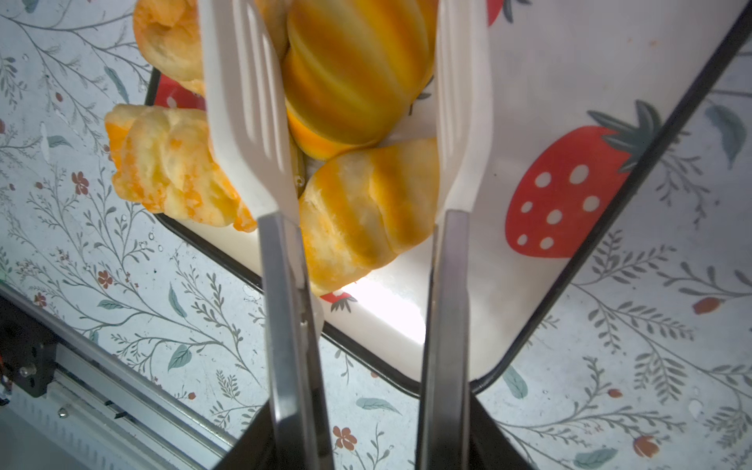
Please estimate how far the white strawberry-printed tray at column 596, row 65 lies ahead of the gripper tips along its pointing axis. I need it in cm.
About 8.1 cm
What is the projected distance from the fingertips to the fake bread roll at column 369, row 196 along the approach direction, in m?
About 0.057 m
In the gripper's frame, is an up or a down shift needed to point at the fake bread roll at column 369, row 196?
Up
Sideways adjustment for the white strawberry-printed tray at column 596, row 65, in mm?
108 mm to the right
